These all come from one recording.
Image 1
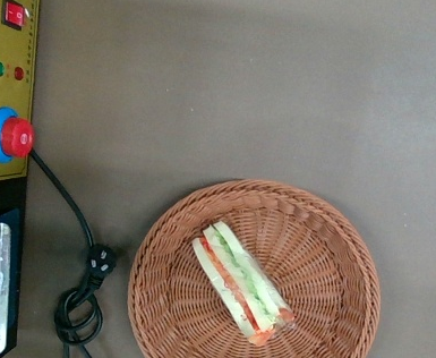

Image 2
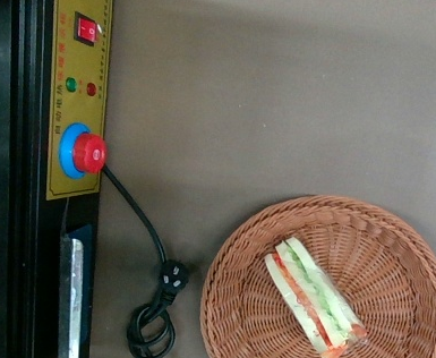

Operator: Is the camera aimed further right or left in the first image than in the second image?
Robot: right
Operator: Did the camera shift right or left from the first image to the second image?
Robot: left
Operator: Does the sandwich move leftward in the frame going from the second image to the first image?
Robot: yes
